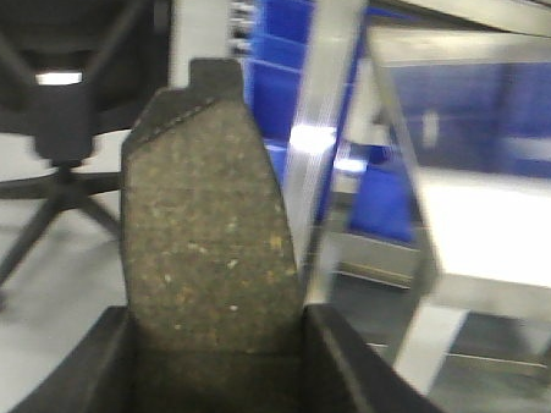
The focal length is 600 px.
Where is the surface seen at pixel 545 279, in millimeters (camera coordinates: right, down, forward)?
(204, 55, 484)

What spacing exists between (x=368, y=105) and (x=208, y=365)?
0.843 metres

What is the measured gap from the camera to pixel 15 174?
1.720 m

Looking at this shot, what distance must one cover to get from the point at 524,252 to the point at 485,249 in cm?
3.2

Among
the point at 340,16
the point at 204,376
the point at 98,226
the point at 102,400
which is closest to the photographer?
the point at 102,400

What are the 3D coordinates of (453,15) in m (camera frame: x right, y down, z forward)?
(0.252, -0.273, 0.886)

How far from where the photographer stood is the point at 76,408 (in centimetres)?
7.5

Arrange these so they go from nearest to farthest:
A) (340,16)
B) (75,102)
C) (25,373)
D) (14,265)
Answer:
(340,16), (75,102), (25,373), (14,265)

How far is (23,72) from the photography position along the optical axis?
1.023 meters

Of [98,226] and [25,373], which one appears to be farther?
[98,226]

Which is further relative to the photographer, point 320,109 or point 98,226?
point 98,226

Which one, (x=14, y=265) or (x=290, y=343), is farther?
(x=14, y=265)

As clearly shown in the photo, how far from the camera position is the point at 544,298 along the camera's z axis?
48.4cm

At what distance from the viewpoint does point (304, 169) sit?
3.403 feet

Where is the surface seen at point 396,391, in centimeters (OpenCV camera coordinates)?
(1.6, 2.5, 8.5)

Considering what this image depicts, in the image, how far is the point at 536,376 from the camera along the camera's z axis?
1.535 meters

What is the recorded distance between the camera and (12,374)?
1231 millimetres

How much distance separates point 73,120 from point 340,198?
512mm

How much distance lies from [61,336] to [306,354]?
133.8 cm

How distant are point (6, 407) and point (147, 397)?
3.973 ft

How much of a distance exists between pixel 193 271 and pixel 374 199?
3.727ft

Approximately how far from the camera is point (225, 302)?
104 millimetres

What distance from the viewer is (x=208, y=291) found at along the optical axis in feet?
0.341
